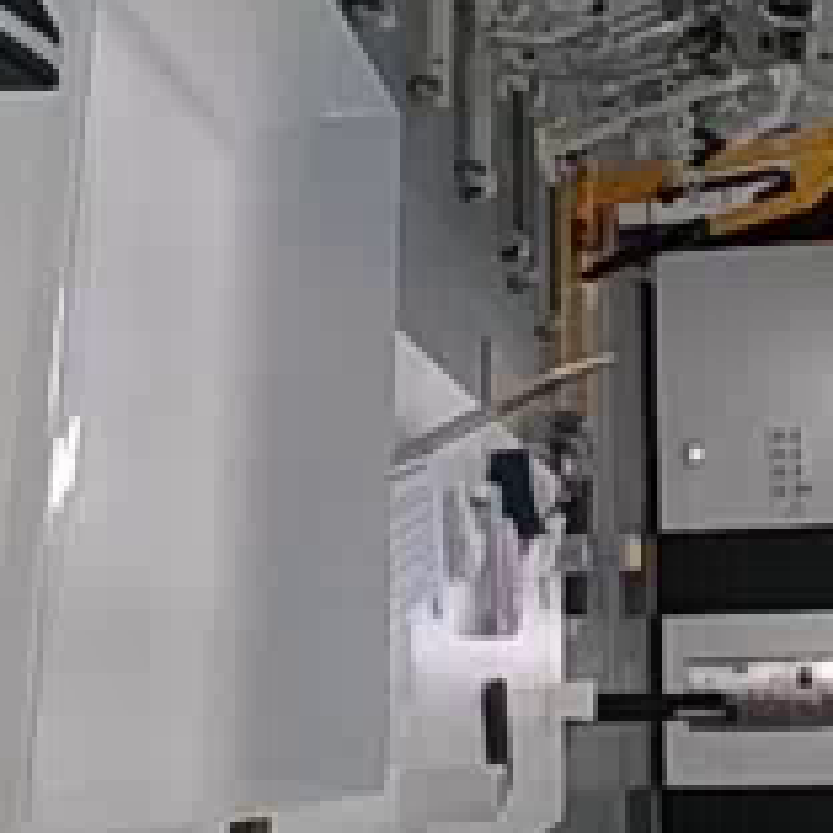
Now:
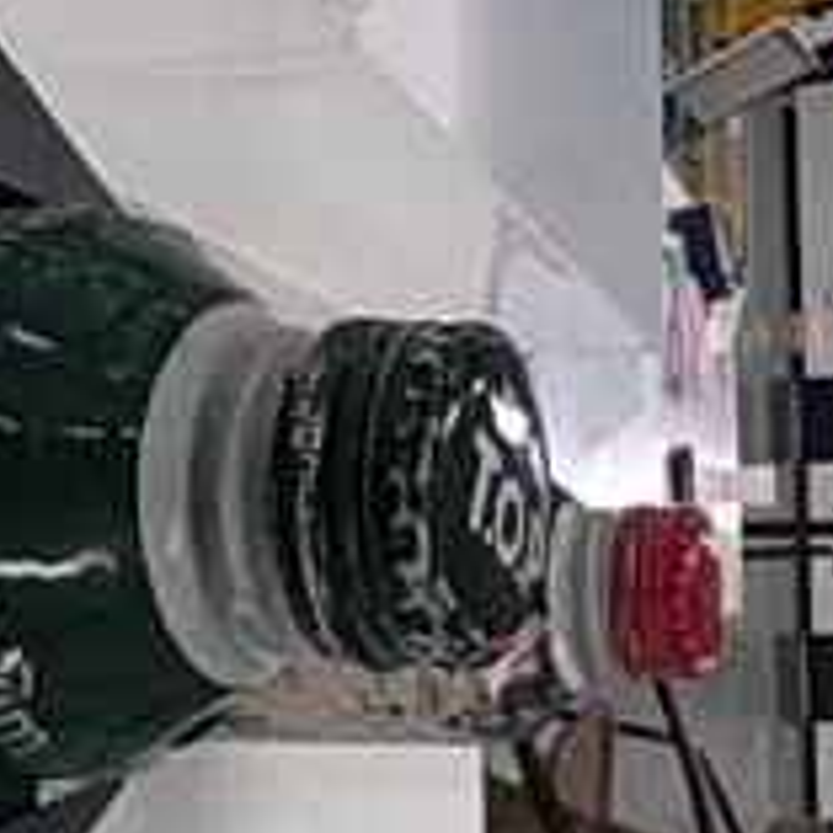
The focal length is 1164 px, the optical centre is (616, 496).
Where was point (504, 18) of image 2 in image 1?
[261, 476]
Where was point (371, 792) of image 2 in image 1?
out of view
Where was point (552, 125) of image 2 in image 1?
[297, 575]
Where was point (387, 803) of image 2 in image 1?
out of view
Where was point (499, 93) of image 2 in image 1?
[253, 542]
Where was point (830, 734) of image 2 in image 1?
out of view
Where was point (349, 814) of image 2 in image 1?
out of view
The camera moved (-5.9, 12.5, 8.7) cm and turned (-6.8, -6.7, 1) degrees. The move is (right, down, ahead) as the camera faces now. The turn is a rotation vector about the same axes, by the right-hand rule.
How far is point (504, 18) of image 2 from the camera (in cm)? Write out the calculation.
Match in image 1: (261, 476)
Lens distortion: small
Without the rotation = (261, 476) rotated by (6.8, 6.7, -1) degrees = (402, 344)
Disparity in y = 344 - 18 = 326 px
Pixels from centre = 344 - 496 = -152 px
Depth = (focal length * move down - pixels from centre * move ahead) / disparity = (1164 * 12.5 - (-152) * 8.7) / 326 = (14550 - (-1322.4)) / 326 = 15872.4 / 326 = 48.7 cm
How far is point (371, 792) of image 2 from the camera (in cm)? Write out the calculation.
Match in image 1: out of view, so can't triangulate
Depth by eye ~ 42.6 cm
